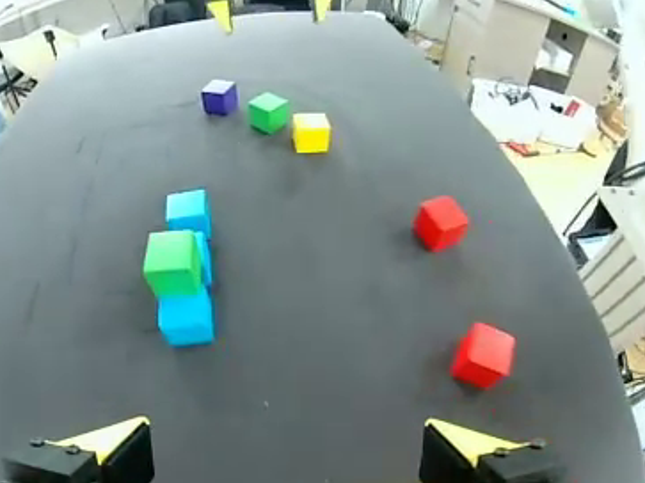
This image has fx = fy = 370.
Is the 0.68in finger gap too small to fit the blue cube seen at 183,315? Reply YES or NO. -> YES
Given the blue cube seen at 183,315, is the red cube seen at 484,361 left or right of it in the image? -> right
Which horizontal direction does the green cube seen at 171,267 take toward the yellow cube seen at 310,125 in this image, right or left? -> right
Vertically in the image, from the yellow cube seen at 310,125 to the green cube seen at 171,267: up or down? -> down
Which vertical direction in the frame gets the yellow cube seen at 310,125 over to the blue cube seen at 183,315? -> down
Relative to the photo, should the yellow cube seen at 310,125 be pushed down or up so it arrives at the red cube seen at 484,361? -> down
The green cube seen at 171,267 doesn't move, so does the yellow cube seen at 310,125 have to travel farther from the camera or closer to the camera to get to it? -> closer
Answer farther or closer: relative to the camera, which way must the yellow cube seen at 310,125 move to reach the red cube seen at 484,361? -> closer
